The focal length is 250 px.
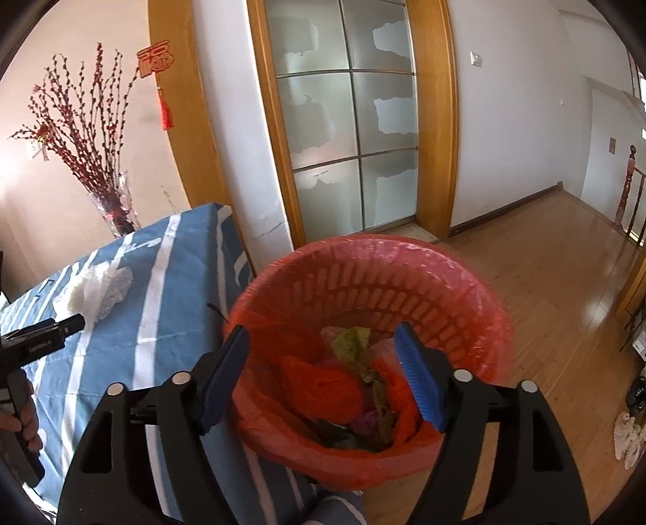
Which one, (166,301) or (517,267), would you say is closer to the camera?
(166,301)

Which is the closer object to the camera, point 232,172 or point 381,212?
point 232,172

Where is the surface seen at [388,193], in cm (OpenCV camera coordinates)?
(43.1, -44.8, 154.4)

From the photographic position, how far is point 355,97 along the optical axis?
1.115 meters

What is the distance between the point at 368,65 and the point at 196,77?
3.005ft

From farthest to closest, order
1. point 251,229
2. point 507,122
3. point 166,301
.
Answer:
point 507,122 > point 251,229 > point 166,301

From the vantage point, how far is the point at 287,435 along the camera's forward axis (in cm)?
14.5

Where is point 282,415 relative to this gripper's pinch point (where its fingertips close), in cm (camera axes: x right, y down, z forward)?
(-3.5, 9.0, 4.8)

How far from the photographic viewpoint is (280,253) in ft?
3.673

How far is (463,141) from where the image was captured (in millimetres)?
1175

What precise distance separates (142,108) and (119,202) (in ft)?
1.324

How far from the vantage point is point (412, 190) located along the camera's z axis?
5.252 ft

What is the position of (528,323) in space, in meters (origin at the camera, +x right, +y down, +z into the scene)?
(1.052, 0.311, 0.922)

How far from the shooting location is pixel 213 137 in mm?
735

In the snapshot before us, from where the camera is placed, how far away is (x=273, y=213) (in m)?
1.012

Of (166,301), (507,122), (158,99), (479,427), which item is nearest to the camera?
(479,427)

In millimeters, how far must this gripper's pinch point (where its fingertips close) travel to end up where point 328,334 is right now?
252

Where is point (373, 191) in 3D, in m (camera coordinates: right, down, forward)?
(0.320, -0.444, 1.497)

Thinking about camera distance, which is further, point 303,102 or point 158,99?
point 303,102

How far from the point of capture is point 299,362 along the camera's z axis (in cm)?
29.1

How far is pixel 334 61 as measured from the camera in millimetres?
962

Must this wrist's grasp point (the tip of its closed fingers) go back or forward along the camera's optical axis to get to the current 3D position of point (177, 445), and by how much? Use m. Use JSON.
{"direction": "back", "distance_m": 0.087}

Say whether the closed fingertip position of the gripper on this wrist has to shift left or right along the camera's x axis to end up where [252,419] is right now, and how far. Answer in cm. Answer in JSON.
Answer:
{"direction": "left", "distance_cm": 5.3}

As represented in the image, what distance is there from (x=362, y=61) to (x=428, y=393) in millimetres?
1465

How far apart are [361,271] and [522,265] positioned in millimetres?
1540

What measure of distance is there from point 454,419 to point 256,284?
253 millimetres

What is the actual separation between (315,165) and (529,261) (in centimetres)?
152.8
